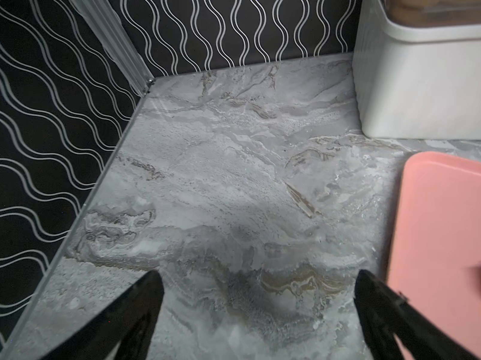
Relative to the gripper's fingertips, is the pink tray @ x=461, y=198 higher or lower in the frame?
higher
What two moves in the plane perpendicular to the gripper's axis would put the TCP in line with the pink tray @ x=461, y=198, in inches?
8.2 to the right; 1.2 down
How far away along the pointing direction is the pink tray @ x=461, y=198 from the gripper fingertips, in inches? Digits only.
4.4
